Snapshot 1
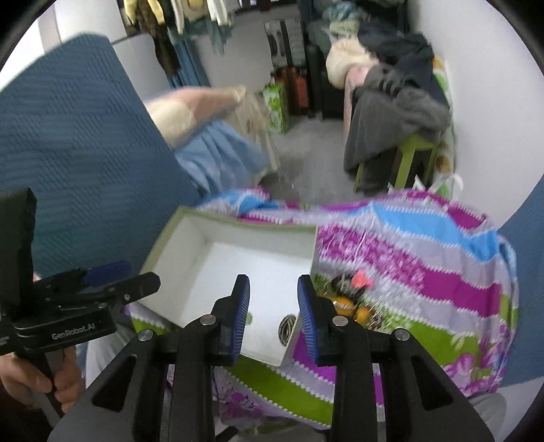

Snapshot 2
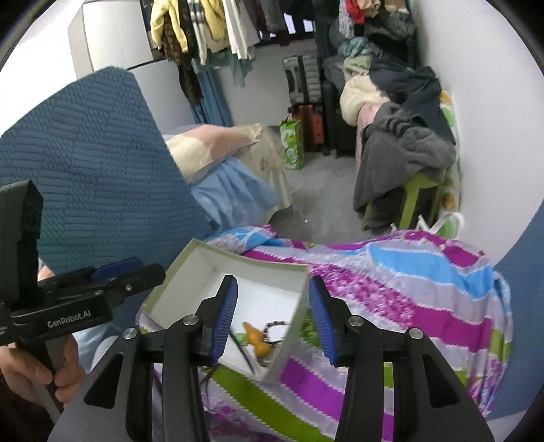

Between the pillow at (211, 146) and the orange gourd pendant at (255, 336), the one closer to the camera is the orange gourd pendant.
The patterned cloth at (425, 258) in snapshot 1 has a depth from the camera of 0.311m.
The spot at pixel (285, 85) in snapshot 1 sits 1.335m from the camera.
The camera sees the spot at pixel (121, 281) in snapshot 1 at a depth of 0.128m.
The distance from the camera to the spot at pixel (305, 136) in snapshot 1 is 1.361m.
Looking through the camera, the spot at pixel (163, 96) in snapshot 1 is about 0.440m away.
